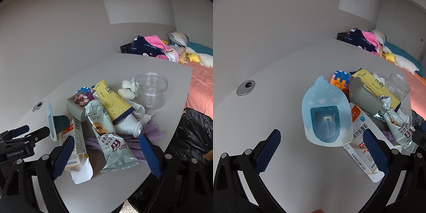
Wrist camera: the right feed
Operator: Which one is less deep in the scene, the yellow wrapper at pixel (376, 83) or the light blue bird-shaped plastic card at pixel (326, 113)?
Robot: The light blue bird-shaped plastic card, I think.
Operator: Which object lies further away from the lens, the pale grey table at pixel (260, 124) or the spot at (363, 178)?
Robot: Farther: the pale grey table at pixel (260, 124)
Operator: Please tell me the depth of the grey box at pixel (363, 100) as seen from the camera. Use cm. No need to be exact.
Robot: Roughly 15 cm from the viewpoint.
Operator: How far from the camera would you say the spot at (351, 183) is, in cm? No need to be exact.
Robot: 12 cm or so.
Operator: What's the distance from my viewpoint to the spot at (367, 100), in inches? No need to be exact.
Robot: Estimated at 6 in.
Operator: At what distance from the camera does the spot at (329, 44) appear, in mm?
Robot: Around 460 mm.
